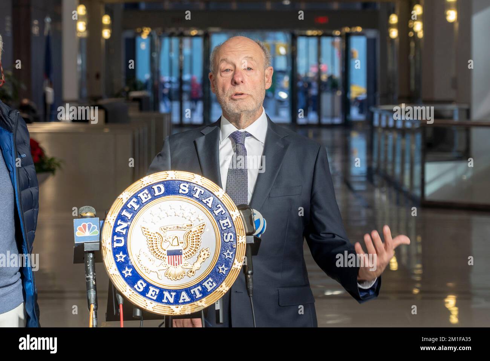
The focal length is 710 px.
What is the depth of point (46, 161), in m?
6.238
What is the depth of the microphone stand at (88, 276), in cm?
142.2
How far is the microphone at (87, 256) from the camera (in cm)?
140.9
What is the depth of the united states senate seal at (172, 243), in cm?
140.9
